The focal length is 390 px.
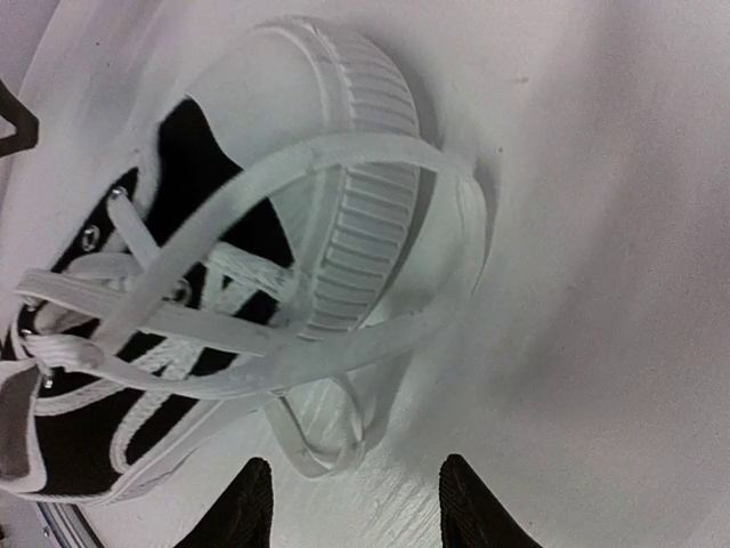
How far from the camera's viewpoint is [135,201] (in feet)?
0.342

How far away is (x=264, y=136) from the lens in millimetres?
96

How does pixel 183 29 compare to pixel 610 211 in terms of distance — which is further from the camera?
pixel 183 29

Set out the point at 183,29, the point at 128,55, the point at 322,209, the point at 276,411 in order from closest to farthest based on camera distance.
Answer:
the point at 322,209 → the point at 276,411 → the point at 183,29 → the point at 128,55

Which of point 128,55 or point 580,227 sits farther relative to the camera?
point 128,55

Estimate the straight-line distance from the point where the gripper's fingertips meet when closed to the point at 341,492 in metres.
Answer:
0.042

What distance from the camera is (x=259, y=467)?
86 mm

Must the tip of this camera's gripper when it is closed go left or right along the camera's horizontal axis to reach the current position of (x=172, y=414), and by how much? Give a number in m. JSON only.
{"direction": "left", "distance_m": 0.059}

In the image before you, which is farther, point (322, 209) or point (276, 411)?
point (276, 411)

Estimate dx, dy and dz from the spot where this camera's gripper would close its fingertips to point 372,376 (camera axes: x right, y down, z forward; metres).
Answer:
(0.003, -0.019, 0.028)

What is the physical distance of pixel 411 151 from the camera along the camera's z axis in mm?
95

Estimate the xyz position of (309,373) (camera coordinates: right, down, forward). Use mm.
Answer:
(-13, 26, 102)

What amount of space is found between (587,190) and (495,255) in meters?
0.033

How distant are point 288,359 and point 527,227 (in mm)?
74

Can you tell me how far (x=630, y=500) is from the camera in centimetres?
8.3

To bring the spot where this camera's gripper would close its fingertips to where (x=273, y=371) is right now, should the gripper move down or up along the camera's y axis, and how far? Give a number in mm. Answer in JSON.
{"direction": "up", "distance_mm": 27}

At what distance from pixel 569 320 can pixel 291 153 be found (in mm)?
84

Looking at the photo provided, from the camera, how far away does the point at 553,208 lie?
9.9cm

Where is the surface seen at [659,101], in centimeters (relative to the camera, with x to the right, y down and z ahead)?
(8.9, -5.1, 8.4)

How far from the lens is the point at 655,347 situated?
0.085 meters

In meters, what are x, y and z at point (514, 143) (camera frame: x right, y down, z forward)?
(0.046, -0.038, 0.104)

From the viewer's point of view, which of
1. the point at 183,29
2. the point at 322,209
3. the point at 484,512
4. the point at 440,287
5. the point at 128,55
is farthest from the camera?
the point at 128,55

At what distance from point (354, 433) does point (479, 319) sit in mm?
56

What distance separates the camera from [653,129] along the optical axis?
8.6 cm

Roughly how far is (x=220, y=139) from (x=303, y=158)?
3.1cm

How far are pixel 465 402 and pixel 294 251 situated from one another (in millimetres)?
65

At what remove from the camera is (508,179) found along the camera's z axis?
0.105 metres
